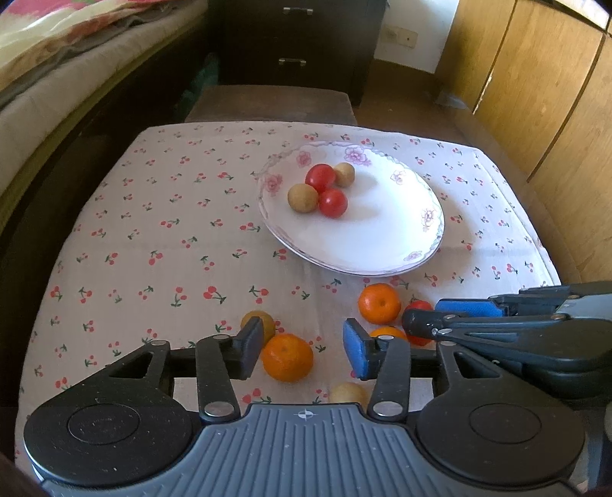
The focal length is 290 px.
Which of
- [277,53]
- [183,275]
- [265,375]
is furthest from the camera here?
[277,53]

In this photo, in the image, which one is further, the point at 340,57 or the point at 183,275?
the point at 340,57

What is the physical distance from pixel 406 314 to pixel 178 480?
17.3 cm

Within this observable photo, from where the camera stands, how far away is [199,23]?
58.6 cm

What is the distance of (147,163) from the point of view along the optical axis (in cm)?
31.3

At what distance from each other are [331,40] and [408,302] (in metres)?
0.911

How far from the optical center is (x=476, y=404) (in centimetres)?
5.6

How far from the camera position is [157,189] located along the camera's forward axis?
0.287 m

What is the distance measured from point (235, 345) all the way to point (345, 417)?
5.8 cm

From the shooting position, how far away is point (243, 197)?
29.3 cm

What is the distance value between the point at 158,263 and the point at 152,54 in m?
0.485

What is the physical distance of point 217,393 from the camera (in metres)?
0.067

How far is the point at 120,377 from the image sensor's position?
0.070m

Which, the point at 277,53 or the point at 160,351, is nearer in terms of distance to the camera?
the point at 160,351

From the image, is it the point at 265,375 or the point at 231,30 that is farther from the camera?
the point at 231,30

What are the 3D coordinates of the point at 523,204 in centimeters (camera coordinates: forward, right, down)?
(70.5, 69.5, -17.6)

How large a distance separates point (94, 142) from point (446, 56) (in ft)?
4.684

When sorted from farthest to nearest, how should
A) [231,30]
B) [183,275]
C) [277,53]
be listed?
[277,53]
[231,30]
[183,275]

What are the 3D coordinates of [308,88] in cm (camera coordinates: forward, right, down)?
(48.3, 0.7, -32.8)

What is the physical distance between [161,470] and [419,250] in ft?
0.811

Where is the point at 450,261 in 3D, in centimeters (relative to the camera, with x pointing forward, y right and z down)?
(27.2, 15.1, 0.2)

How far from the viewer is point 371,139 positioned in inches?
15.05

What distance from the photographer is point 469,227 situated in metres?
0.307
